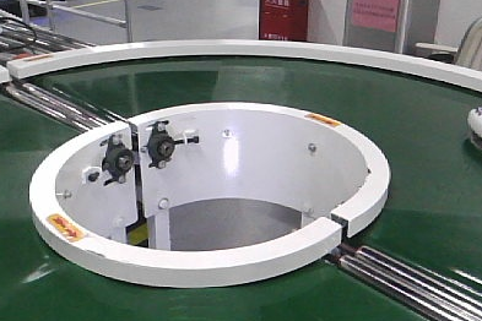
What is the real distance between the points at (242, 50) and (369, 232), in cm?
100.8
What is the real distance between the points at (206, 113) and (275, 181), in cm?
22.2
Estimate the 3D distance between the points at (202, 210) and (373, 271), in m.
1.60
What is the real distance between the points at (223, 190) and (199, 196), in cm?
6.0
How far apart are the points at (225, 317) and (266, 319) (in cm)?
5.4
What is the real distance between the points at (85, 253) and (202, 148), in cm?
55.5
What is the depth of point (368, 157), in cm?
112.0
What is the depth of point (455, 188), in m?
1.10
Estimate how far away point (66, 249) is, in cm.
87.5
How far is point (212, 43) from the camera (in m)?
1.81
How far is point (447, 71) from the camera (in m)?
1.59
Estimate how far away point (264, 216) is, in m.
2.54
